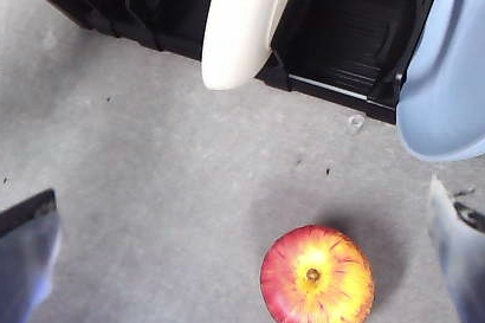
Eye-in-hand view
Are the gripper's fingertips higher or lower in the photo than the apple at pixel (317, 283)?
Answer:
higher
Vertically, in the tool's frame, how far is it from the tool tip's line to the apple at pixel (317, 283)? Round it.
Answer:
down 15 cm
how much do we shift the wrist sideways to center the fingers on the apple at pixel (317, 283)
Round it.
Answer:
right 4 cm
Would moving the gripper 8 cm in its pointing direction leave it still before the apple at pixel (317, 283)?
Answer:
yep
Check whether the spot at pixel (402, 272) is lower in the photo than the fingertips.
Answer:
yep
